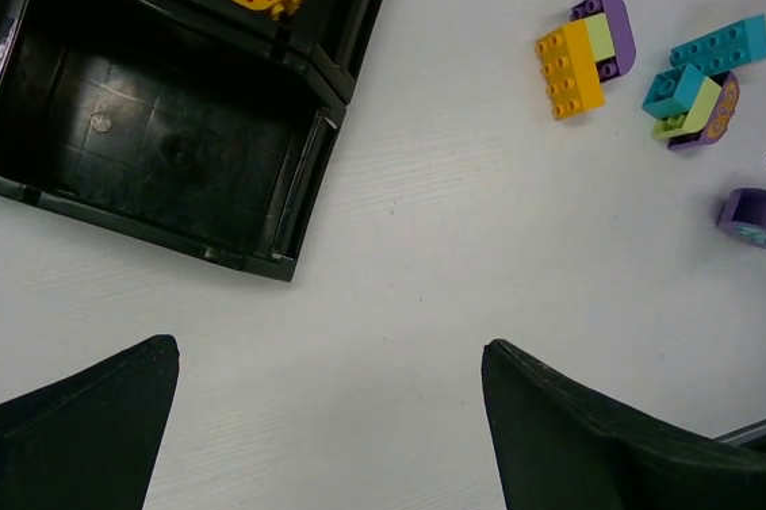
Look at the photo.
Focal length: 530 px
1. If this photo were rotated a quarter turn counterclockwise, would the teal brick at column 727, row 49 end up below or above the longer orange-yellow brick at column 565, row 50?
above
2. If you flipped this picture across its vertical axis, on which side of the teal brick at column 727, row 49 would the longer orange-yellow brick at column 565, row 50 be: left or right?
right
